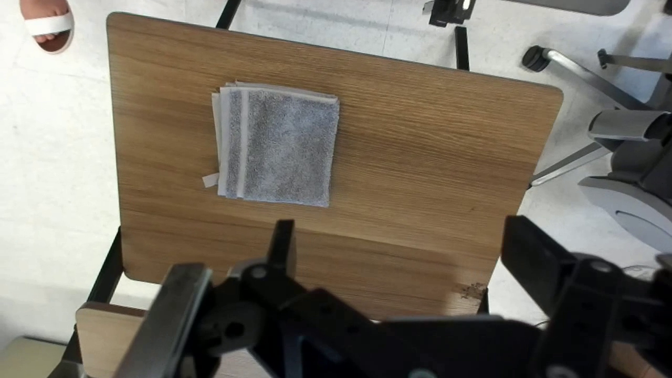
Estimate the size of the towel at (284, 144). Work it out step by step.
Actual span ≈ 16.2 cm
Edge pixels: (216, 138), (334, 149)
Apparent span = √((334 - 216)² + (149 - 138)²) = 119 px
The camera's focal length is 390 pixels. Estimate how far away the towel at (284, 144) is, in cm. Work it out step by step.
Depth = focal length · actual span / apparent span = 390 · 16.2 / 119 = 53.1 cm
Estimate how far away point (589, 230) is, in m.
1.347
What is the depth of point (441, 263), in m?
0.632
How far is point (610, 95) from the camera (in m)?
1.039
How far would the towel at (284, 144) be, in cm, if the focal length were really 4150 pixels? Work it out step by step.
Depth = focal length · actual span / apparent span = 4150 · 16.2 / 119 = 565.0 cm
